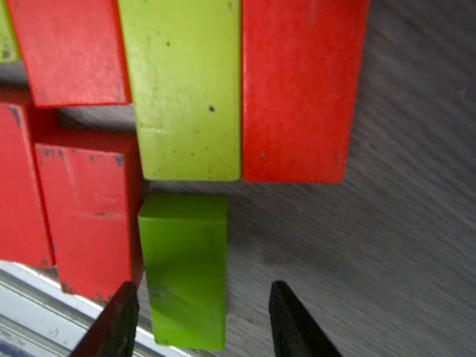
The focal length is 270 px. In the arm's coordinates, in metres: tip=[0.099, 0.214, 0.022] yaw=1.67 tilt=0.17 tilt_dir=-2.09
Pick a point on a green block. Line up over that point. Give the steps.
Green block: pixel (181, 244)
Spot straight below the gripper: (211, 293)
Gap right in the image ≈ -0.010 m
Gap up in the image ≈ 0.019 m
Image right, in the arm's axes = (cos(yaw), sin(yaw)) = (cos(1.67), sin(1.67)) = (-0.099, 0.995)
Image up, in the arm's axes = (-sin(yaw), cos(yaw)) = (-0.995, -0.099)
Move = gap right × image right + gap up × image up = -0.010 × (-0.099, 0.995) + 0.019 × (-0.995, -0.099) = (-0.018, -0.012) m
New position = tip + move = (0.099, 0.214) + (-0.018, -0.012) = (0.081, 0.202) m
Length of the move = √((-0.018)² + (-0.012)²) = 0.022 m
Lined up to begin with (within 0.02 m)? 0.022 ≥ 0.02, so no
